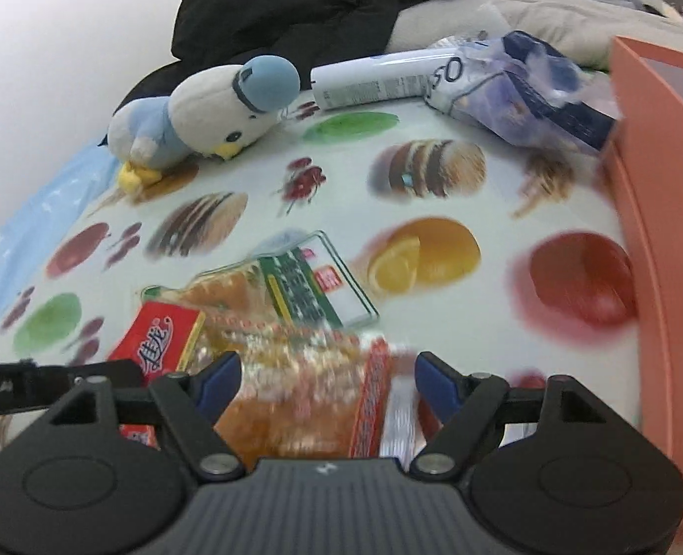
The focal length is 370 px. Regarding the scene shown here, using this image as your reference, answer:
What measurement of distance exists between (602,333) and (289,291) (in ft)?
0.645

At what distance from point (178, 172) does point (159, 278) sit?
0.203m

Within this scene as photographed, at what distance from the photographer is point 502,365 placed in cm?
17.3

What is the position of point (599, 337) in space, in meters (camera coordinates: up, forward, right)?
(-0.034, 0.166, 0.144)

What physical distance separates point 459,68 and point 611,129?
171mm

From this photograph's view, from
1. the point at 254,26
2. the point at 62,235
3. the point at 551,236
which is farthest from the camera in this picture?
the point at 254,26

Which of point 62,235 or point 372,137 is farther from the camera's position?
point 62,235

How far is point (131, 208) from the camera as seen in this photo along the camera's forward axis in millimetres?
388

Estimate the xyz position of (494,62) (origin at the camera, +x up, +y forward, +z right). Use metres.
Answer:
(0.193, 0.270, 0.140)

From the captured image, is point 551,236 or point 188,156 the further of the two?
point 188,156

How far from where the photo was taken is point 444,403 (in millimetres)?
104

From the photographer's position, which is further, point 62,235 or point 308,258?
point 62,235

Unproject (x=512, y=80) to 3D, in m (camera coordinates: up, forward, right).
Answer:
(0.164, 0.253, 0.145)

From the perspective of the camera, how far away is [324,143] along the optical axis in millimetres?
371

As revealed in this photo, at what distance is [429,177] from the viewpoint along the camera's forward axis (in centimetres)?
29.2

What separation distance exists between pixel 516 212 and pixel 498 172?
5.2cm

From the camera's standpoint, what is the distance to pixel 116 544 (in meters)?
0.033

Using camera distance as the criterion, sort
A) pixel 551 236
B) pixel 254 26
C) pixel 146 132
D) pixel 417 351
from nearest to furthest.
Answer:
pixel 417 351 < pixel 551 236 < pixel 146 132 < pixel 254 26

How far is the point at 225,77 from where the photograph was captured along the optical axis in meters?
0.333

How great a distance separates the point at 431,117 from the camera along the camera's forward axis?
1.197 feet

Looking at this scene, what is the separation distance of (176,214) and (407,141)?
0.809 ft

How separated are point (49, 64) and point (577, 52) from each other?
149.1 cm

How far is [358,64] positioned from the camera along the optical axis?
38.6cm
